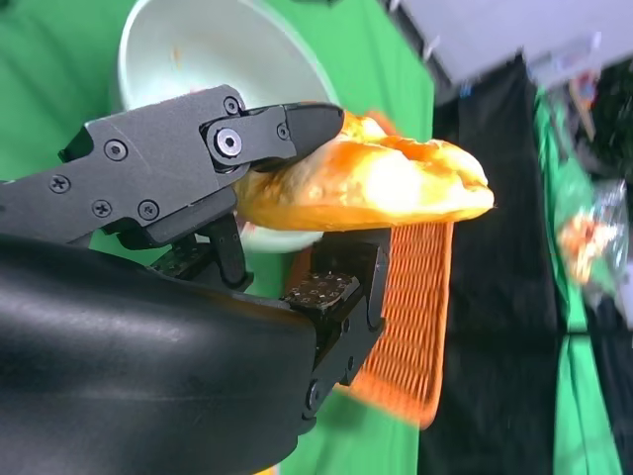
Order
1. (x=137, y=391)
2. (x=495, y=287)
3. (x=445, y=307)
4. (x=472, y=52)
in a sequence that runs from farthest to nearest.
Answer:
1. (x=472, y=52)
2. (x=495, y=287)
3. (x=445, y=307)
4. (x=137, y=391)

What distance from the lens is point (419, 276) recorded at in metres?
0.458

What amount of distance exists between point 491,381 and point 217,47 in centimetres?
78.7

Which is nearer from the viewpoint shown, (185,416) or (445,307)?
(185,416)

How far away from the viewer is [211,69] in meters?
0.334

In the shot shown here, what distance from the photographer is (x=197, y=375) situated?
0.241 feet

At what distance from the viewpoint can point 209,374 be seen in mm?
75

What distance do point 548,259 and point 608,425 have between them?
14.44 inches

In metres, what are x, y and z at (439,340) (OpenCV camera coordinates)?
(0.126, 0.111, 0.407)

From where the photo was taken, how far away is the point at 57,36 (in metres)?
0.272

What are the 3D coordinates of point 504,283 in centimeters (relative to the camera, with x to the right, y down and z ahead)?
(41.8, 10.7, 87.0)

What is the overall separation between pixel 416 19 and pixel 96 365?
107.65 inches

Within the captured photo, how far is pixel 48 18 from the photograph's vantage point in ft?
0.886

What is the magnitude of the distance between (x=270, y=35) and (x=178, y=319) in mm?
320

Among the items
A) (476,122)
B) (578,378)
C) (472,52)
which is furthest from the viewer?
(472,52)

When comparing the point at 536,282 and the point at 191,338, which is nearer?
the point at 191,338

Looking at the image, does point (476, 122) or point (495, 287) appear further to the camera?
point (476, 122)

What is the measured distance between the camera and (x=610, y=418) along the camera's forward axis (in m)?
0.849

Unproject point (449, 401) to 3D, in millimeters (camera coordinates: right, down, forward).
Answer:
(274, 352, 816)

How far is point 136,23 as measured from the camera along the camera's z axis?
230mm

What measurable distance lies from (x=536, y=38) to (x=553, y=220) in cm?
190.6

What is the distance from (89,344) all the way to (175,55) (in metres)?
0.301

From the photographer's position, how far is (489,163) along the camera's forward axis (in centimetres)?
101.2
